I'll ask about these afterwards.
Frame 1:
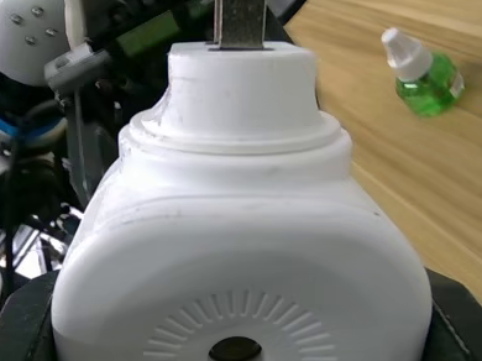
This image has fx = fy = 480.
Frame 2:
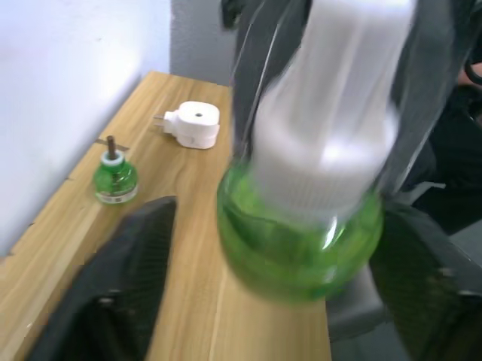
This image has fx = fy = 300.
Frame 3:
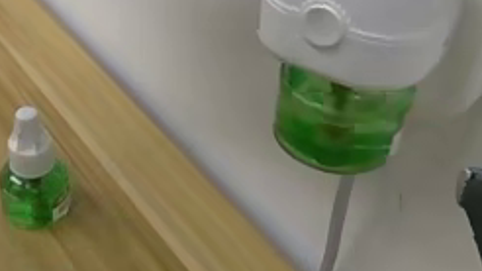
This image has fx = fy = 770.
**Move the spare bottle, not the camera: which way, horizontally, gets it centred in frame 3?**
right

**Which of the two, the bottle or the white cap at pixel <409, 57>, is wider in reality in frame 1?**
the bottle

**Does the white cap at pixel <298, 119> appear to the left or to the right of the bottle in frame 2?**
right

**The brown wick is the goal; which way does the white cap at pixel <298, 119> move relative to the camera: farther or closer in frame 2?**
farther

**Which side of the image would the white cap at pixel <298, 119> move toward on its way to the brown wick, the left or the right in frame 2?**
left

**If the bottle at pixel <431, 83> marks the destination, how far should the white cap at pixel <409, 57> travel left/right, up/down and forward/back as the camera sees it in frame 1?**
right 2.5cm, down 1.4cm and forward 1.6cm

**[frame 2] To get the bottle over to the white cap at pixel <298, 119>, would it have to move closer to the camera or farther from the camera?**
closer

